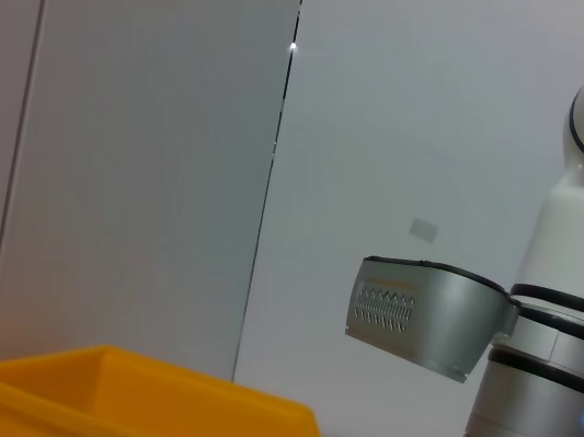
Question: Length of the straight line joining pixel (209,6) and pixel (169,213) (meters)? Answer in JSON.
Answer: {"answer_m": 0.199}

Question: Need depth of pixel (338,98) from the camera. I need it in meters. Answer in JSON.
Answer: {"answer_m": 0.796}

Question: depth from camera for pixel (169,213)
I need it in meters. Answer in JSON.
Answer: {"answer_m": 0.627}

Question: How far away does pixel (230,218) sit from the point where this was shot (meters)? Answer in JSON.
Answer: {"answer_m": 0.743}

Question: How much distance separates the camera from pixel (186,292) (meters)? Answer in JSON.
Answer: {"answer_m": 0.682}

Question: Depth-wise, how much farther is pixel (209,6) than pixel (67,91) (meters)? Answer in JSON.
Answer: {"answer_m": 0.151}

